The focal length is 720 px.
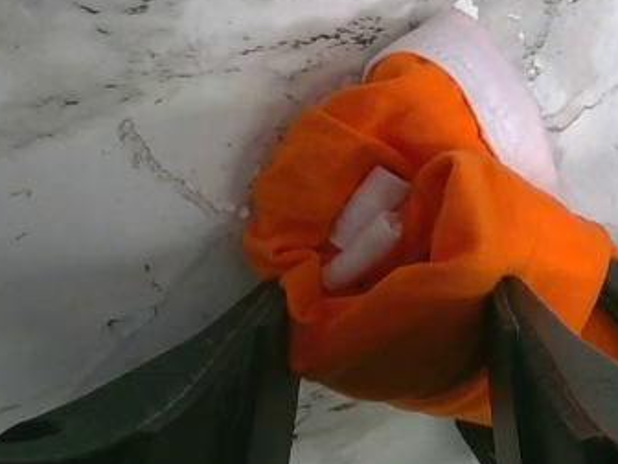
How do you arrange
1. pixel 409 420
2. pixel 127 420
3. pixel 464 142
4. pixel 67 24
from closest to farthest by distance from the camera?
pixel 127 420 < pixel 67 24 < pixel 464 142 < pixel 409 420

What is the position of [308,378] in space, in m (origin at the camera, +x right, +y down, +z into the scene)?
(0.000, 0.027, 0.139)

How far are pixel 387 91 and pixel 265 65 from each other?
0.023m

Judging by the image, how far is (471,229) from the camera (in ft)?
0.411

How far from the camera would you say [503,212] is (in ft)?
0.424

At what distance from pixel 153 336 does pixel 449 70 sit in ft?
0.259

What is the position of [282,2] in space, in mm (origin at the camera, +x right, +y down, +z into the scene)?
(-5, -42, 134)

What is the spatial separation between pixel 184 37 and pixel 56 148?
1.10 inches

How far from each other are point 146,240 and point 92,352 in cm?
2.4

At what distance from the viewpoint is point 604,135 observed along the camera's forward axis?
0.200 metres

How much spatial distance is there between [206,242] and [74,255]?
0.025m

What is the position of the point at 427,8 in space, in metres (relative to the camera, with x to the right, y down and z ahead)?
(0.025, -0.048, 0.150)

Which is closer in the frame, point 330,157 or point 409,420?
point 330,157

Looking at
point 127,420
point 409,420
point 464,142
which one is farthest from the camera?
point 409,420

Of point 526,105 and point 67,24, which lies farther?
point 526,105

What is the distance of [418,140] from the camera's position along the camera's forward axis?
0.135 meters

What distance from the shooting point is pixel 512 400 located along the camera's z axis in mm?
114

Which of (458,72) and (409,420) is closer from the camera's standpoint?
(458,72)

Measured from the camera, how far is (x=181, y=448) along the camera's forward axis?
0.083 metres

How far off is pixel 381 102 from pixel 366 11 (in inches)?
0.87

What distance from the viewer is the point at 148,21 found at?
0.124 metres

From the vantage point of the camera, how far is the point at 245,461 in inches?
4.28

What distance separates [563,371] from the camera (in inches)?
3.49
